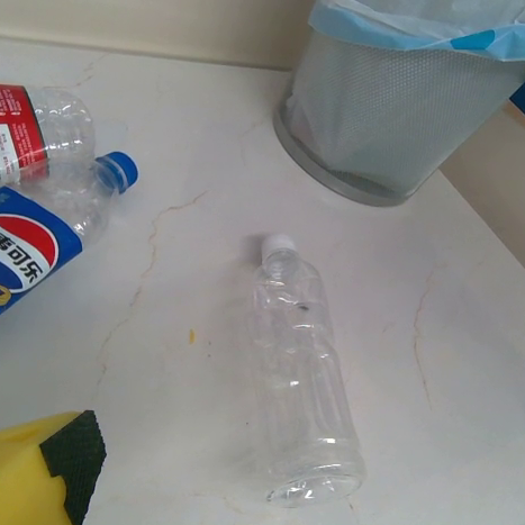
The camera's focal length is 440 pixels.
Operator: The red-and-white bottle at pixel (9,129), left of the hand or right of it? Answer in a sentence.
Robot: Horizontally, the red-and-white bottle at pixel (9,129) is offset from the gripper to the left.
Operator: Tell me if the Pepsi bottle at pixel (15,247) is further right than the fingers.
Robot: No.
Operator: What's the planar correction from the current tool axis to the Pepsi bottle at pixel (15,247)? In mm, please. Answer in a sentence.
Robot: Aligning the claw with the Pepsi bottle at pixel (15,247) in the end effector's frame takes 173 millimeters left and 27 millimeters down.
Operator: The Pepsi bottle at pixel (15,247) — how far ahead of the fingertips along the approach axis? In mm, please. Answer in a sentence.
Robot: To be level with the Pepsi bottle at pixel (15,247), the gripper must still advance 165 millimeters.
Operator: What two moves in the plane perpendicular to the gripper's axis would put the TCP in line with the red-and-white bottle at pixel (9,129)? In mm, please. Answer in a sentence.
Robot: The in-plane displacement from the gripper axis to the red-and-white bottle at pixel (9,129) amounts to 210 millimeters left and 28 millimeters up.
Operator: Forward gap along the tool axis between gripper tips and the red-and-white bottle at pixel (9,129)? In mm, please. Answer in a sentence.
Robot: The approach depth from the fingertips to the red-and-white bottle at pixel (9,129) is about 245 millimeters.
